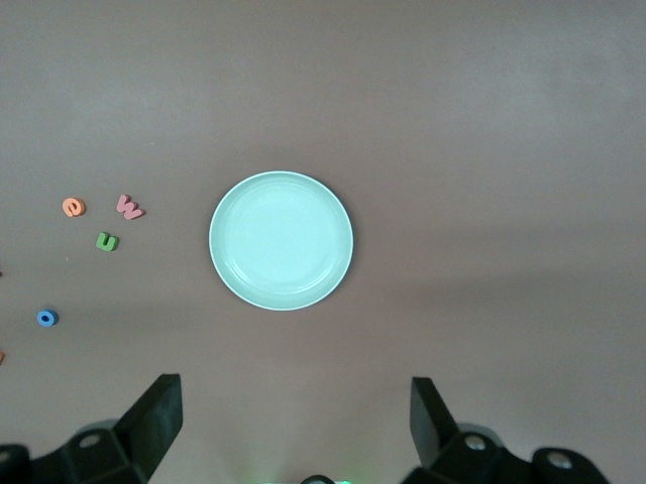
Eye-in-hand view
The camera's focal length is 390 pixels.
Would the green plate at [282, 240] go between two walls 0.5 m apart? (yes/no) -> yes
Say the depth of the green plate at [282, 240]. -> Approximately 560 mm.
